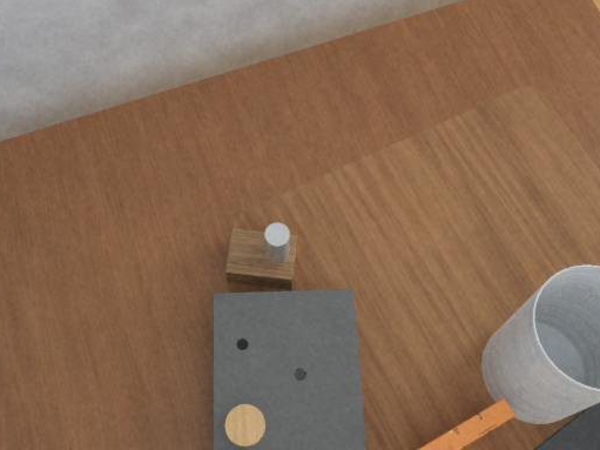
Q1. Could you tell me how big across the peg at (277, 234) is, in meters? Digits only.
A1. 0.025

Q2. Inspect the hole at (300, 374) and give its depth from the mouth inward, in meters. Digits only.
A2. 0.006

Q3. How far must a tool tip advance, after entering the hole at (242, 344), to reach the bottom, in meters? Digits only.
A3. 0.016

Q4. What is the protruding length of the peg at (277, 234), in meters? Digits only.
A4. 0.051

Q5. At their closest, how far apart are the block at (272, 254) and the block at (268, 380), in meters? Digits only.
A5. 0.013

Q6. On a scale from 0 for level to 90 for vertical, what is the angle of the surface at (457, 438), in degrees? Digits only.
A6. 0

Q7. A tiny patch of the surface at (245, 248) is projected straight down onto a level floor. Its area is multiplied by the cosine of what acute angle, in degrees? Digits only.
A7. 0

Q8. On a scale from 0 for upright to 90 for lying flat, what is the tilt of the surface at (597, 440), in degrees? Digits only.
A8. 90

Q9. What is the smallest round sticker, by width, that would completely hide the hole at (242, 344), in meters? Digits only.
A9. 0.012

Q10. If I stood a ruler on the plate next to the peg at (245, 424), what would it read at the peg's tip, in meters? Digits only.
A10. 0.006

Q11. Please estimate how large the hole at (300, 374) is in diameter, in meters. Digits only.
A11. 0.012

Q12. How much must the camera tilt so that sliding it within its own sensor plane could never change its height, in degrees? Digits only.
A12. 22

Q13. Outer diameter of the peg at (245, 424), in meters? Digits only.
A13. 0.038

